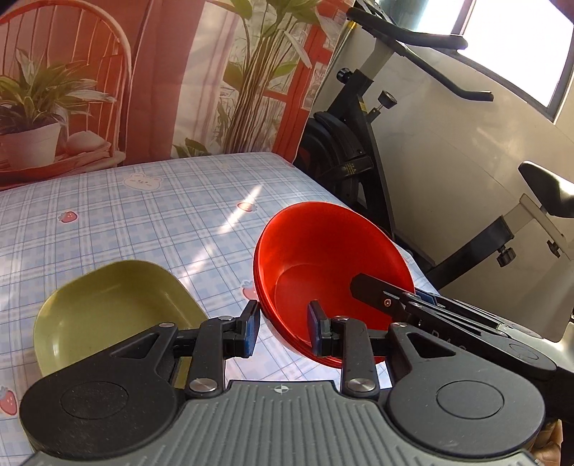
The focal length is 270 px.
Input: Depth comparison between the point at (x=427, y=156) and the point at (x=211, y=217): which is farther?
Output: The point at (x=427, y=156).
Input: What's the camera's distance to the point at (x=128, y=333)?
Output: 20.5 centimeters.
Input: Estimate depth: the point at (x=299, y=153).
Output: 92.8 centimeters.
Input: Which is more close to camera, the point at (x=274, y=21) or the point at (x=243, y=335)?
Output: The point at (x=243, y=335).
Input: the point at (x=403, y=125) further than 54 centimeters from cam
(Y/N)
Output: Y.
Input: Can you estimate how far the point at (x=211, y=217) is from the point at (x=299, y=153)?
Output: 64.1 centimeters.
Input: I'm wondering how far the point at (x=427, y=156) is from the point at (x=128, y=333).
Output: 102.0 centimeters.
